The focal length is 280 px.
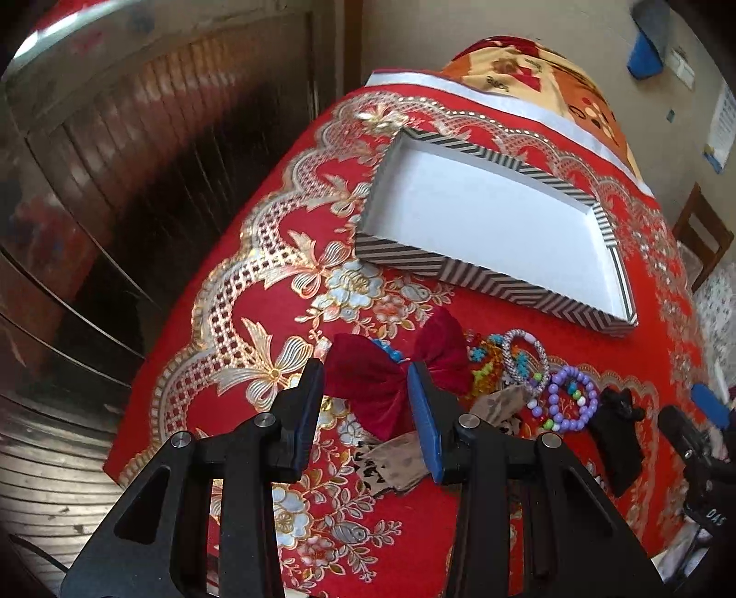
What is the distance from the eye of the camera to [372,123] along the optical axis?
1.327 ft

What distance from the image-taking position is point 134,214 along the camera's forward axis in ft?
0.813

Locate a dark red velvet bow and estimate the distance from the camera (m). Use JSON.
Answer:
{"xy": [391, 373], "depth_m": 0.189}

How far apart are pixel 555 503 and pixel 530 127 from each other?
0.568m

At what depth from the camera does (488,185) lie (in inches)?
13.26

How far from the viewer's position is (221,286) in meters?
0.245

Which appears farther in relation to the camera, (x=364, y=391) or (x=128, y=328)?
(x=128, y=328)

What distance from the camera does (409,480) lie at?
14.9cm

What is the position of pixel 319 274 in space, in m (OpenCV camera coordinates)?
(-0.040, -0.025, 0.256)

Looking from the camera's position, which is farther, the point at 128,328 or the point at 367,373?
the point at 128,328

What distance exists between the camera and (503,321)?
24.2 centimetres

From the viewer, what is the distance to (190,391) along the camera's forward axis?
0.197 m

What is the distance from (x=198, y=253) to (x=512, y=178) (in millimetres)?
496

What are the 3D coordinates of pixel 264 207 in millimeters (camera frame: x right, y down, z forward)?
(-114, -107, 296)

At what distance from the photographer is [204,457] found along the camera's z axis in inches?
2.50

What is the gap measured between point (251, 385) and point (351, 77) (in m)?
0.860

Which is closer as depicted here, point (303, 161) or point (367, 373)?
point (367, 373)

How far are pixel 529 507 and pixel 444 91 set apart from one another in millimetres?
580
